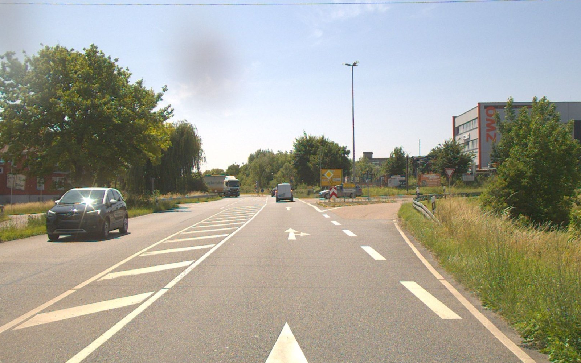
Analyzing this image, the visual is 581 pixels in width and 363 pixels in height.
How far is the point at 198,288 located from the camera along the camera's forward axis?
359 inches

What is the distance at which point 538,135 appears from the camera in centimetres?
4276

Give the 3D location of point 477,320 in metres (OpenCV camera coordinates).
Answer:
(2.19, 1.56, 6.79)

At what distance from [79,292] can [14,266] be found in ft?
12.0

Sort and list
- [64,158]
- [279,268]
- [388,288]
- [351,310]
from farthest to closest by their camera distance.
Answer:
[64,158] → [279,268] → [388,288] → [351,310]

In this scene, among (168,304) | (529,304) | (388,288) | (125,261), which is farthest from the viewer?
(125,261)

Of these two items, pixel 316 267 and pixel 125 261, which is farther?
pixel 125 261

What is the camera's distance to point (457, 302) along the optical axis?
25.4 feet

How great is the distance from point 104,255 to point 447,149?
69.8 m

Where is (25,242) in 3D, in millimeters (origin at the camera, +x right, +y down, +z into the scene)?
(-7886, 1722, 17767)

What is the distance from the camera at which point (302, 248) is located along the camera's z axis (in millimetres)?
14770

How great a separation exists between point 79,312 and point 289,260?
5744 mm

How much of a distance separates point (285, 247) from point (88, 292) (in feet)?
22.4

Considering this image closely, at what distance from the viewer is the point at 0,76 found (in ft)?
148

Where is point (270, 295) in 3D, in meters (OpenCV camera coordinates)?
(-0.28, 1.57, 8.47)

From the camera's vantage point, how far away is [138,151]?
47.6 m

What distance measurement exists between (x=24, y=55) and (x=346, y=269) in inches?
1604

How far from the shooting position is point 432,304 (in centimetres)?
761

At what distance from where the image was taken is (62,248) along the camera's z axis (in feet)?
50.6

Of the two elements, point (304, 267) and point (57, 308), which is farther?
point (304, 267)

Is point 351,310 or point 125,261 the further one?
point 125,261

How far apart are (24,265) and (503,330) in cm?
932

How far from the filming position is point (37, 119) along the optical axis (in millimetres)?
44599
